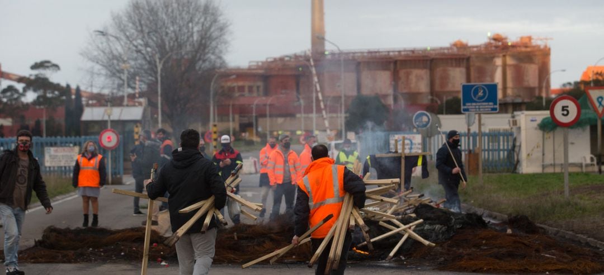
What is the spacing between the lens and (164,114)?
65312mm

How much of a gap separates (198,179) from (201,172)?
0.07 metres

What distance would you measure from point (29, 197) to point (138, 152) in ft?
23.9

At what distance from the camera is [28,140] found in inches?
354

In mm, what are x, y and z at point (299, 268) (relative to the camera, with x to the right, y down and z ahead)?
(-31, 1633, 9508)

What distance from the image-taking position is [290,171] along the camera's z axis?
49.6 ft

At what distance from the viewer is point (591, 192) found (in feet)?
55.4

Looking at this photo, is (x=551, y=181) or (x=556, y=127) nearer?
(x=551, y=181)

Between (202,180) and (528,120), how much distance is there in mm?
24829

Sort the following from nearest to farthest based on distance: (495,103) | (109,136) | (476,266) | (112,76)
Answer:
(476,266) → (495,103) → (109,136) → (112,76)

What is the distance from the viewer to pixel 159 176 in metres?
7.02

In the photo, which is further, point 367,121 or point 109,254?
point 367,121

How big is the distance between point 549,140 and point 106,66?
40.5 m

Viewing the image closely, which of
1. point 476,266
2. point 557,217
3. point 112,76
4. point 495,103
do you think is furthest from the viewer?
point 112,76

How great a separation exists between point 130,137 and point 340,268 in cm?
3248

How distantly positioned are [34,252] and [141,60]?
52081mm

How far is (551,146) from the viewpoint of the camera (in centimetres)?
2972

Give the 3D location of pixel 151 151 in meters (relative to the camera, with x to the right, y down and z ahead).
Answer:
(-3.11, 0.29, 15.67)

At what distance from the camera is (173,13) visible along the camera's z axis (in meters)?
60.6

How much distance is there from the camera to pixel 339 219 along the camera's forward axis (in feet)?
22.4

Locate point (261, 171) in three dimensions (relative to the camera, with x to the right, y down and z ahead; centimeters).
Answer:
(-83, 70, 1562)

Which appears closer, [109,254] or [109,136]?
[109,254]

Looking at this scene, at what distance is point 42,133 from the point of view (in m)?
78.7
